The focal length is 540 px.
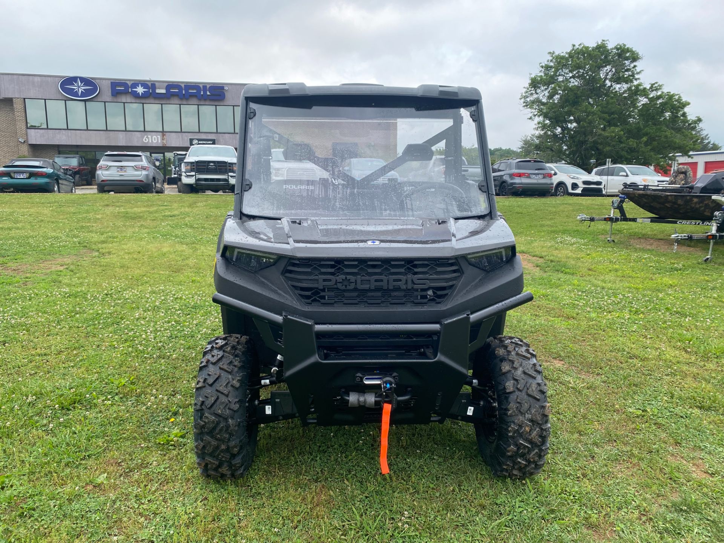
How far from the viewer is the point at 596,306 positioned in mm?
7168

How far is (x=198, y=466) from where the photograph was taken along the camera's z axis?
126 inches

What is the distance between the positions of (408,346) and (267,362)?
1.14 meters

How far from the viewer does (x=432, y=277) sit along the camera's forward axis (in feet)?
9.48

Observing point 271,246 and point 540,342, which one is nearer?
point 271,246

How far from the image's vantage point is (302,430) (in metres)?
3.94

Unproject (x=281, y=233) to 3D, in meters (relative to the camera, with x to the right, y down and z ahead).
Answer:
(-0.46, -0.22, 3.06)

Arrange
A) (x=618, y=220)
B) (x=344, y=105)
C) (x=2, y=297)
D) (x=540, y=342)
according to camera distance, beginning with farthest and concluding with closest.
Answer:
(x=618, y=220) → (x=2, y=297) → (x=540, y=342) → (x=344, y=105)

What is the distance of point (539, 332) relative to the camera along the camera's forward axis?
6.12 metres

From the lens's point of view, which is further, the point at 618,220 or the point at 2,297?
the point at 618,220

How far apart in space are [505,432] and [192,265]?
294 inches

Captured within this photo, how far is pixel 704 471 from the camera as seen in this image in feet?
11.3

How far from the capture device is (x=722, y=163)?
51594 millimetres

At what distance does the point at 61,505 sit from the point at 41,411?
128 cm

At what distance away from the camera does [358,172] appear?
358cm

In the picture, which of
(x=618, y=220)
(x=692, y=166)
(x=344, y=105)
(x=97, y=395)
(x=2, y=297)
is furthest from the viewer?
(x=692, y=166)

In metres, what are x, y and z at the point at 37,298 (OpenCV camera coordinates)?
(-4.20, 0.34, 7.04)

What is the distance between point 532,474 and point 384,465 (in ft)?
3.22

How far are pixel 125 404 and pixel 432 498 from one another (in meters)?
2.51

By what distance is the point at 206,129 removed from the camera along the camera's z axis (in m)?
42.4

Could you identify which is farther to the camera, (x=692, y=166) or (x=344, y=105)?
(x=692, y=166)

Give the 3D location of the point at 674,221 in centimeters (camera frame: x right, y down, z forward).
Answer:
(605, -97, 1051)

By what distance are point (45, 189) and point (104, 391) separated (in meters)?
19.8
